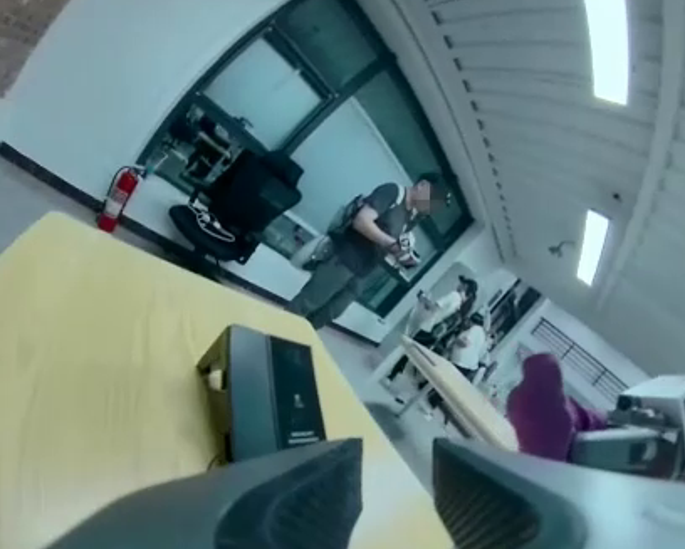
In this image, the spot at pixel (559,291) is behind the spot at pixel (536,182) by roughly 0.87 metres.
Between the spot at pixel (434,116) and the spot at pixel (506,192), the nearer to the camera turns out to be the spot at pixel (434,116).
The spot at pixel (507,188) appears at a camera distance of 2.68 metres.
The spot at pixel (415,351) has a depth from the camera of 1.36 metres.
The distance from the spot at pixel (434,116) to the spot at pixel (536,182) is 1.26 metres.
